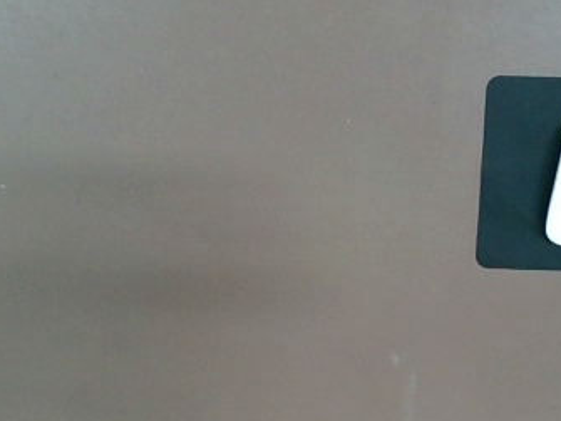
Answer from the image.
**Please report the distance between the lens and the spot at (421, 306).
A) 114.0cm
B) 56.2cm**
B

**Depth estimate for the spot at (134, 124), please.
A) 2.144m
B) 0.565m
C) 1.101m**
B

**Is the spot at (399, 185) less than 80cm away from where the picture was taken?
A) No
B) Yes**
B

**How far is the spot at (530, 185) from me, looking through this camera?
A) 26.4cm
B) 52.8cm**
B

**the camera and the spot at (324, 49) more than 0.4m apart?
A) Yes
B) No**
A

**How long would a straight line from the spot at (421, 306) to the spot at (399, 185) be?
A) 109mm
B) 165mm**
A

